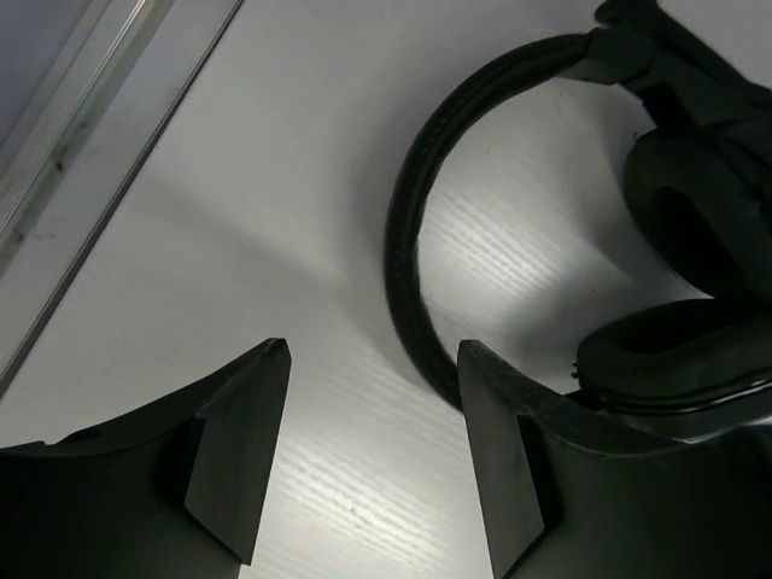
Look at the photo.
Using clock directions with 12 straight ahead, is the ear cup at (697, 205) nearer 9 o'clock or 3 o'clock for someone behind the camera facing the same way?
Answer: 3 o'clock
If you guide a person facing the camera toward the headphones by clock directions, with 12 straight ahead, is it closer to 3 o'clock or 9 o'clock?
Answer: 9 o'clock
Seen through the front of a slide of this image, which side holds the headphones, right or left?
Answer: right
